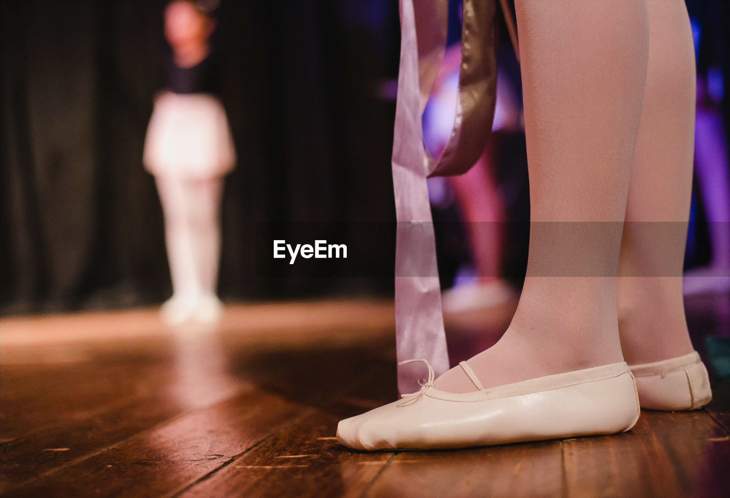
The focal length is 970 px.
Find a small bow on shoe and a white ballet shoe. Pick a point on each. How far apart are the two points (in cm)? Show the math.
Small bow on shoe: at (422, 385), depth ≈ 71.5 cm
White ballet shoe: at (502, 412), depth ≈ 69.6 cm
Gap in the image plane ≈ 5.8 cm
Depth gap = 71.5 − 69.6 = 1.9 cm
Distance = √(gap in the image plane² + depth gap²) = √(5.8² + 1.9²) = 6.1 cm
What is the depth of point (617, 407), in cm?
70.4
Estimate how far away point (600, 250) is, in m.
0.706
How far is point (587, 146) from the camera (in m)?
0.706
